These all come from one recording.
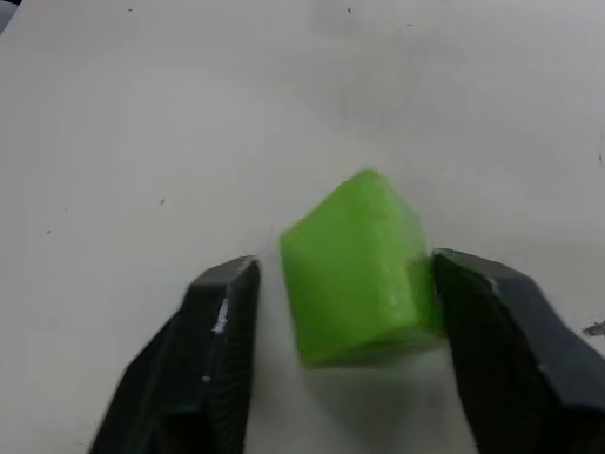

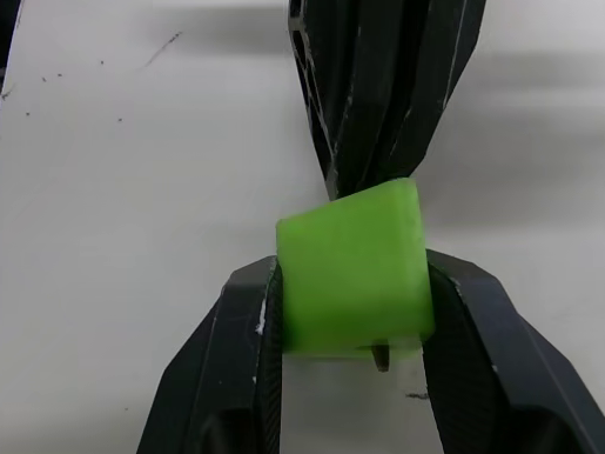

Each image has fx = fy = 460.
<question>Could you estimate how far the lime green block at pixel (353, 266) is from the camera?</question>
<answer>8.1 cm</answer>
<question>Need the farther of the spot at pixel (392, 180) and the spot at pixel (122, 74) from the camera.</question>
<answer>The spot at pixel (122, 74)</answer>
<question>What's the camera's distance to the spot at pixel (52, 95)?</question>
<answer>12.3 cm</answer>
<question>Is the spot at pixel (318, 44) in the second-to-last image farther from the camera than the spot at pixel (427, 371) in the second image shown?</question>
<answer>Yes</answer>
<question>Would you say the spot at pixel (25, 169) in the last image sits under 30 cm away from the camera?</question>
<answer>Yes</answer>
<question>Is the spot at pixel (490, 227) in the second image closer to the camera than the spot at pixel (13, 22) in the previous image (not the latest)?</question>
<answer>Yes</answer>
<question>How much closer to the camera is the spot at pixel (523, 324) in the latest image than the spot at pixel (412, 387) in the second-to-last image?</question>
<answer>2.2 cm</answer>
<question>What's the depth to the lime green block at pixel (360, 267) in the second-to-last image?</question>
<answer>8.0 cm</answer>
